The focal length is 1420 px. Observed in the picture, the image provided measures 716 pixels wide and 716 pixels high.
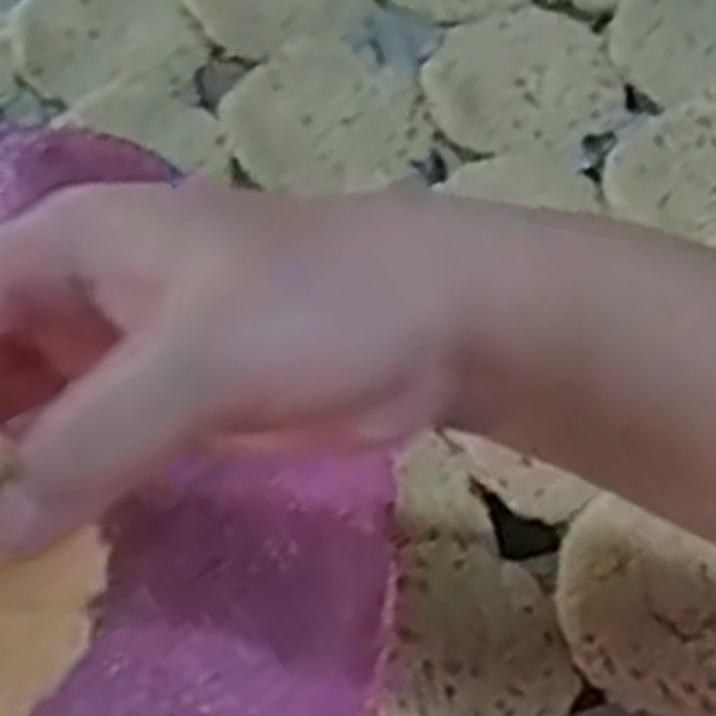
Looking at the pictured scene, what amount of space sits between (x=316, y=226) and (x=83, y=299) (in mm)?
48

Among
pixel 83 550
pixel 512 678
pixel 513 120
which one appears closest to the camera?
pixel 83 550

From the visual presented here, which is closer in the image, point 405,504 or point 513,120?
point 405,504

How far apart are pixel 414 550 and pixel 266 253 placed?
19.7cm

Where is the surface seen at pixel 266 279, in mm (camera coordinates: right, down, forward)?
(-17, -15, 269)

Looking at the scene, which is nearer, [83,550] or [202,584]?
[83,550]

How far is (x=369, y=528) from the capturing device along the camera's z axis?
45.0cm

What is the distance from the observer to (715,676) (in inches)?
16.76

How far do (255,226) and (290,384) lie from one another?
30 mm

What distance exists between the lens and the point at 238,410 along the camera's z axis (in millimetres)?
268

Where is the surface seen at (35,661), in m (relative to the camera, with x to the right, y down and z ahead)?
(-0.066, 0.063, 0.300)

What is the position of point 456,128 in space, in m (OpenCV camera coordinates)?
(0.038, -0.088, 0.547)

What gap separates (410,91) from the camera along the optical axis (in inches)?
21.90

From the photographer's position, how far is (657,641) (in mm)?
433

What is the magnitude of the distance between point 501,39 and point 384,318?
0.32m

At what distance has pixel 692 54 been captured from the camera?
1.842ft

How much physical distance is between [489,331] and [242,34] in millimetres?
325

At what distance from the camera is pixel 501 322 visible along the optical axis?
0.28 meters

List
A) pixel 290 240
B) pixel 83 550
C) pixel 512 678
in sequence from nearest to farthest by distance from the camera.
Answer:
pixel 290 240 < pixel 83 550 < pixel 512 678

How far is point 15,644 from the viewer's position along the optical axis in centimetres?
29.6

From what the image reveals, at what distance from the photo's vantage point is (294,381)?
27.0cm

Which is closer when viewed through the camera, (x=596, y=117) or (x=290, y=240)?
(x=290, y=240)

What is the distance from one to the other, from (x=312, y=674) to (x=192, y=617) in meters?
0.04
